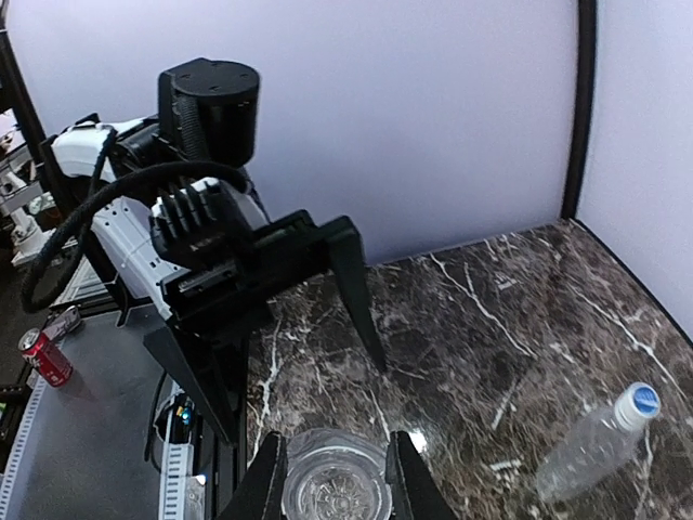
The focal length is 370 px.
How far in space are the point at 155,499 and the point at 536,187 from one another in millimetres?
882

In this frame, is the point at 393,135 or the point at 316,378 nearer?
the point at 316,378

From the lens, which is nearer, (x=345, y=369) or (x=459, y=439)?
(x=459, y=439)

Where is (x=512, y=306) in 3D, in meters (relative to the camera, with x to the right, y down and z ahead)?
(0.287, 0.073, 0.555)

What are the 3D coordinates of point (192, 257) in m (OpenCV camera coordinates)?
(-0.063, -0.002, 0.155)

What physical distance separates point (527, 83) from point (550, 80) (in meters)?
0.056

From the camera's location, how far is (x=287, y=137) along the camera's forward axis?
575mm

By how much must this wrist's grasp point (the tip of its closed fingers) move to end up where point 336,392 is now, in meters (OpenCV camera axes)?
(-0.001, 0.132, 0.402)

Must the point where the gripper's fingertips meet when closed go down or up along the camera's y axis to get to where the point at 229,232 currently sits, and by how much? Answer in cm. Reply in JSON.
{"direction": "up", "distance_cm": 6.4}

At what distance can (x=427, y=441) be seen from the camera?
16.40 inches

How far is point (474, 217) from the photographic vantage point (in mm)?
722

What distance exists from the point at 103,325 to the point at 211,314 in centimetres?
63.8

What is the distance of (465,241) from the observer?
0.754 meters

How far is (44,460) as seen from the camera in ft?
1.417

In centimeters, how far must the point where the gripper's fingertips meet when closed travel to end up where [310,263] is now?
12.9

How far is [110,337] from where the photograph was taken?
25.57 inches

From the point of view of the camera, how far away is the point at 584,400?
400 millimetres

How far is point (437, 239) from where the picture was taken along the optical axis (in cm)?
74.3

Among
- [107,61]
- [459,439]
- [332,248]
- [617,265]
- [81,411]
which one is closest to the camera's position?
[332,248]

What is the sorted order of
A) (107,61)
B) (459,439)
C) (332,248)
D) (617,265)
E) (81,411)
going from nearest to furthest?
1. (332,248)
2. (459,439)
3. (107,61)
4. (81,411)
5. (617,265)

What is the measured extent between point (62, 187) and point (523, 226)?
2.825 feet

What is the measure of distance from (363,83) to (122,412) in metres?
0.659

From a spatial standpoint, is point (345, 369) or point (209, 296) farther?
point (345, 369)

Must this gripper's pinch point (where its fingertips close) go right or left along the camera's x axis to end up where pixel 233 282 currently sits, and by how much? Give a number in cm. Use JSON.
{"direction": "left", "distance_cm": 6.2}

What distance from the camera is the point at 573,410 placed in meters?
0.395

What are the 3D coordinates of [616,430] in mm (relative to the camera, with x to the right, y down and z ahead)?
(218, 132, 210)

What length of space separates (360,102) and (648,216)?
0.553 metres
